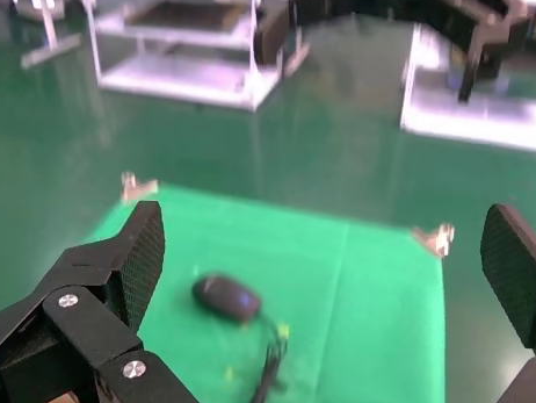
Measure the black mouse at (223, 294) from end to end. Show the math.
Physical span ≈ 9.3 cm
Edge pixels: (196, 281), (256, 312)
Span in the image = √((256 − 196)² + (312 − 281)²) = 68 px
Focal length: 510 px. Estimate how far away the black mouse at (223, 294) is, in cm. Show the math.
Depth = focal length × physical span / span in the image = 510 × 9.3 / 68 = 69.8 cm
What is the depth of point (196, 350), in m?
0.623
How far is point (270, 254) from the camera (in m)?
0.752
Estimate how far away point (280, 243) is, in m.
0.773
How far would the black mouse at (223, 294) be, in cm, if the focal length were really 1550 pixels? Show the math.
Depth = focal length × physical span / span in the image = 1550 × 9.3 / 68 = 212.0 cm
